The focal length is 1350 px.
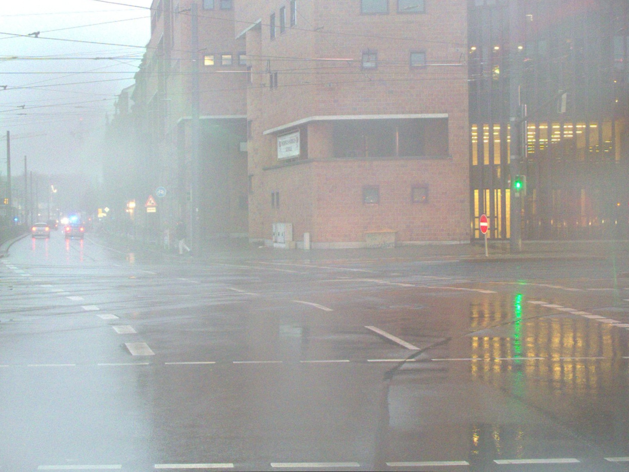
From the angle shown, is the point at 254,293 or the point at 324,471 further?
the point at 254,293

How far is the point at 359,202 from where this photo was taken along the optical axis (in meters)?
66.7

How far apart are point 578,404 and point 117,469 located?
35.9m

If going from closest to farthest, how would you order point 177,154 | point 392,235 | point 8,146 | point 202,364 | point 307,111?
point 202,364 < point 8,146 < point 392,235 < point 307,111 < point 177,154

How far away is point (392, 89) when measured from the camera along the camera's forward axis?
66.5m

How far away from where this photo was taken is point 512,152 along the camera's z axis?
66026mm

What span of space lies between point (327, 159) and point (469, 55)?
8628 millimetres

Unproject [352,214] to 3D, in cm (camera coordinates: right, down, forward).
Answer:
(190, -105, 6674)

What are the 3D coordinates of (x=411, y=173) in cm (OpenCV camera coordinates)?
(477, -308, 6652)

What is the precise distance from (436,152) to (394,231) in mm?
6121

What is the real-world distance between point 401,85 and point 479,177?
5.92 m

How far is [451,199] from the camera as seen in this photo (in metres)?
66.4

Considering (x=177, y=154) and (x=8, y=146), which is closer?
(x=8, y=146)

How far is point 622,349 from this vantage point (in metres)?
42.3

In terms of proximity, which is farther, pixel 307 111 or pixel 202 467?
pixel 307 111

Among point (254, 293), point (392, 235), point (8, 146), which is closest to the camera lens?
point (254, 293)

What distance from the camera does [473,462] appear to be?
8266 millimetres

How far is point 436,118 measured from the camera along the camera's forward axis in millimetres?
66633

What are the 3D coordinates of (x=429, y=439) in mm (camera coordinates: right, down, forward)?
(800, 1400, 9346)

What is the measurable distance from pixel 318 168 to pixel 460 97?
7.93m

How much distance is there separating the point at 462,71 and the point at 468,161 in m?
4.40

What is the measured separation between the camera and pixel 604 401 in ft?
138

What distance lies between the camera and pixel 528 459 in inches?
333
